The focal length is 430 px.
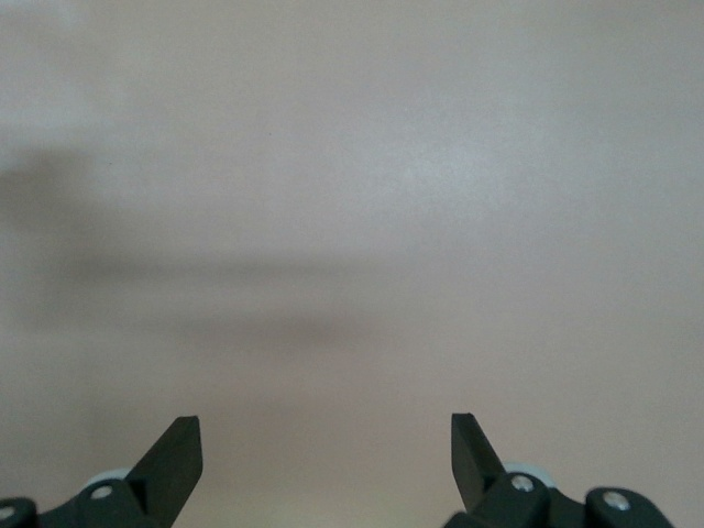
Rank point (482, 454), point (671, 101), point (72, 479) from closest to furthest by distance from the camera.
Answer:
point (482, 454) < point (671, 101) < point (72, 479)

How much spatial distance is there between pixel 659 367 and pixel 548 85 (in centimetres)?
43.9

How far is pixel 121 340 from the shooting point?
0.649 metres

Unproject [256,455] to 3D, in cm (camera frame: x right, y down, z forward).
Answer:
(-15.5, 30.0, 66.8)

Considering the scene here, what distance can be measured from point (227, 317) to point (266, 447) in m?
0.216

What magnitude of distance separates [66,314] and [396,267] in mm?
508

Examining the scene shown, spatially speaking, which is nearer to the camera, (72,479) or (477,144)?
(477,144)

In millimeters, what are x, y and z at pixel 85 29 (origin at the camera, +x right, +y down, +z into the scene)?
(-375, -329, 586)

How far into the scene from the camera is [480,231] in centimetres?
60.4

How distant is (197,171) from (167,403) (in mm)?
360

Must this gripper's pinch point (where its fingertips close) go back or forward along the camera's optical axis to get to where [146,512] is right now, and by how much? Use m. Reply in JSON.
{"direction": "back", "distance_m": 0.046}

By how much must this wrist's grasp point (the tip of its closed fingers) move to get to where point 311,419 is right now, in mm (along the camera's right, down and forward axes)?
(-56, 178, 493)

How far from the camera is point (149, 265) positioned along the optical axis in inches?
24.90

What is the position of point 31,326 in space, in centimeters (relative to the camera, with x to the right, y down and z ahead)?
(-49.9, 9.3, 65.0)

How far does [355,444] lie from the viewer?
0.660 meters

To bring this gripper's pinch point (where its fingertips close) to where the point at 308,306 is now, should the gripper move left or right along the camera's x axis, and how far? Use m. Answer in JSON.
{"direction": "left", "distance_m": 0.058}

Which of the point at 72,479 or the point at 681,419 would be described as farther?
the point at 72,479

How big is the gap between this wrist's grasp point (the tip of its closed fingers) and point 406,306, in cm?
46.9

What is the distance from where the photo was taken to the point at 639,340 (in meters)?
0.616

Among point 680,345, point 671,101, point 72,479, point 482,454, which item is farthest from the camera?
point 72,479

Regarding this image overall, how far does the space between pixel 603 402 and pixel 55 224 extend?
860mm

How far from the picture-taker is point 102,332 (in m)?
0.648

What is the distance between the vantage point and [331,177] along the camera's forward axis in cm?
60.3

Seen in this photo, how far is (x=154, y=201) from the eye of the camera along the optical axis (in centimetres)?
61.8

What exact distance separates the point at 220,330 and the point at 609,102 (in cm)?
63.8

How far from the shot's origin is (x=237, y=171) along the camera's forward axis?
607mm

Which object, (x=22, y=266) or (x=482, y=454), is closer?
(x=482, y=454)
